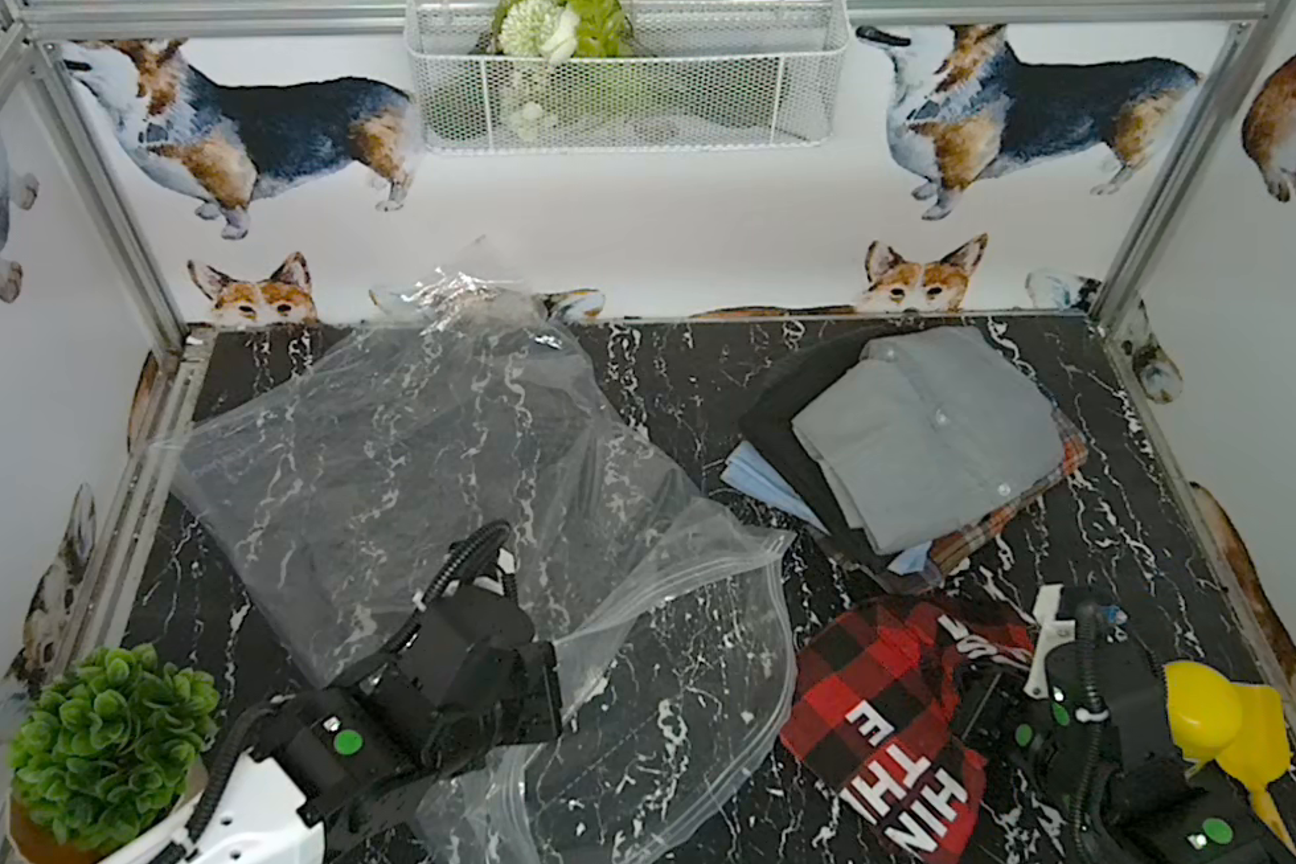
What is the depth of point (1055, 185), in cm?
114.0
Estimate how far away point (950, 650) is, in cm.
85.7
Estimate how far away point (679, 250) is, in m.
1.20
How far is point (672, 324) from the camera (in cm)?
125.2
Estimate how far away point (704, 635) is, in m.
0.97
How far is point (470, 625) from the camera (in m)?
0.58
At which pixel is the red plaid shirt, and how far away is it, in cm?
(951, 552), 101.2 cm
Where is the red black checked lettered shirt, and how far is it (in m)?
(869, 708), 0.880 m
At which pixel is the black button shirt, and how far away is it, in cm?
(759, 373), 119.6 cm
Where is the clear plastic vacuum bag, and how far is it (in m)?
(352, 458), 1.116 m
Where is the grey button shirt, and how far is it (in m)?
(915, 438), 0.966 m
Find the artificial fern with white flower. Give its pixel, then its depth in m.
(570, 16), 0.832 m
